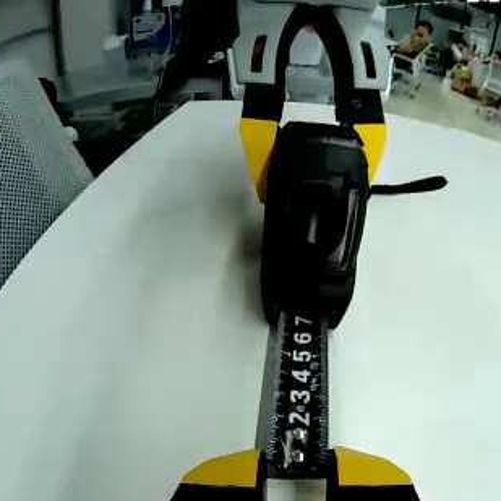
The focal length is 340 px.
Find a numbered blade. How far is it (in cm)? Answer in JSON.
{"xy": [299, 428], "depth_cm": 12.2}
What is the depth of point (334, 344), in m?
0.168
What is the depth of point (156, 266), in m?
0.196
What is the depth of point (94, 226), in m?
0.222
